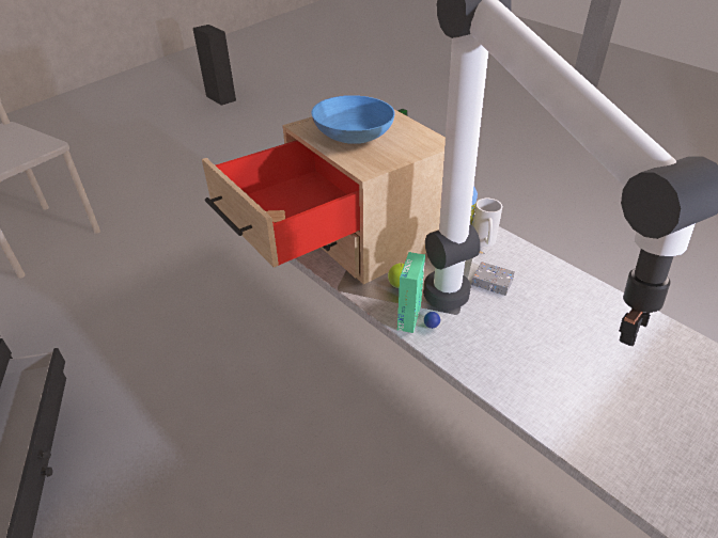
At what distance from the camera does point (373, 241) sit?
49.87 inches

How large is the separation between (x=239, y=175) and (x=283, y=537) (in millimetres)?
1031

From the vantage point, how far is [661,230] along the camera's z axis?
0.64 m

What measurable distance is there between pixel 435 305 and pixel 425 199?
0.854 ft

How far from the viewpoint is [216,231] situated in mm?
2717

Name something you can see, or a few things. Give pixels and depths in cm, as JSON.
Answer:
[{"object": "bowl", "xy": [353, 117], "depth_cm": 135.1}, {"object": "box", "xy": [410, 291], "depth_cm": 112.6}, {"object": "mug", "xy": [487, 220], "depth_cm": 138.7}]

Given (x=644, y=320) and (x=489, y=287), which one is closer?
(x=644, y=320)

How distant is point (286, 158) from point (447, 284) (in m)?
0.51

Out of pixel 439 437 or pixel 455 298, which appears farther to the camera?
pixel 439 437

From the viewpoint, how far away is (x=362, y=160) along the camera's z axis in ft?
3.98

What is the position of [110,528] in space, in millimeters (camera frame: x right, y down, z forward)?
(-709, 746, 1616)

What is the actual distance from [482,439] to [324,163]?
106.4 cm

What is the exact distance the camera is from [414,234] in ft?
4.42

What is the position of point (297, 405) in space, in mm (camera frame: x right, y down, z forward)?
(-214, 479, 1924)

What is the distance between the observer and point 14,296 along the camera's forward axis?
2.38 m

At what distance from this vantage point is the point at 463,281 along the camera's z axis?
1283 millimetres

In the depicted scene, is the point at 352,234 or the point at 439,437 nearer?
the point at 352,234

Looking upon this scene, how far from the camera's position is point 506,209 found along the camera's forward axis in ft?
9.35
